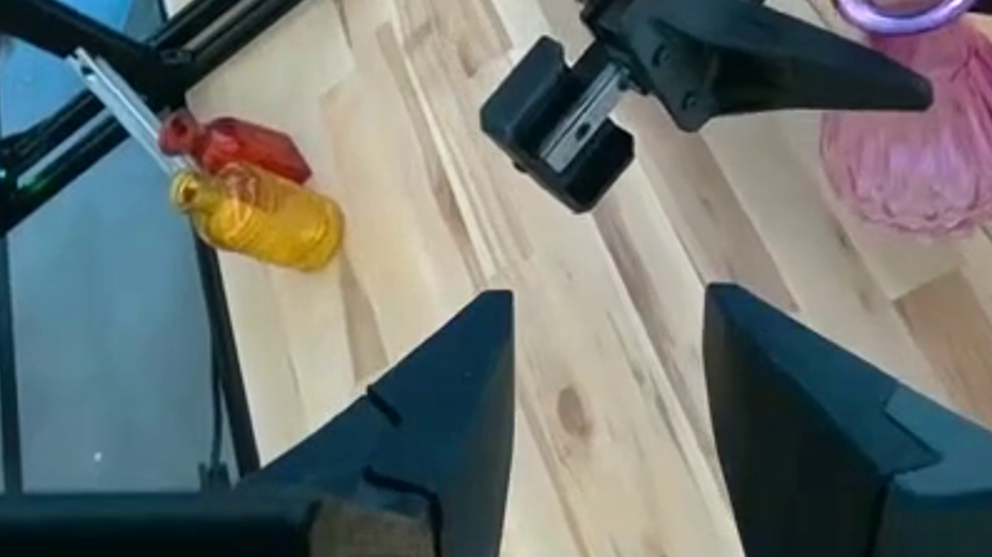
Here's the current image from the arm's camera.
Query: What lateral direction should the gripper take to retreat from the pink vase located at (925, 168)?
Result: left
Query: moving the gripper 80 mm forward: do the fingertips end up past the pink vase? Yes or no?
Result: no
